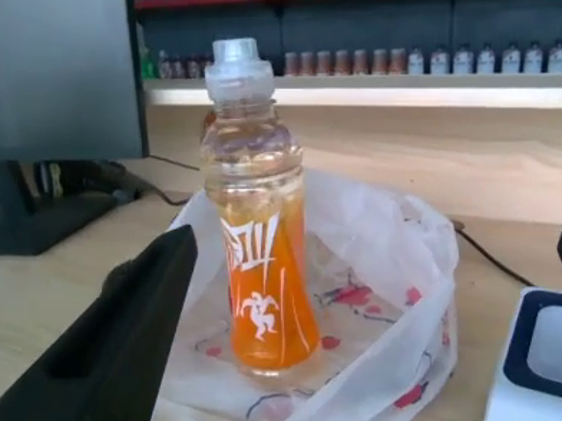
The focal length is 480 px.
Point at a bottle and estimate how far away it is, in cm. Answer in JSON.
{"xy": [251, 149], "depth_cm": 27.9}
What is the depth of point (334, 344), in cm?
39.5
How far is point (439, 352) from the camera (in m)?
0.340
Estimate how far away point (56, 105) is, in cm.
57.8
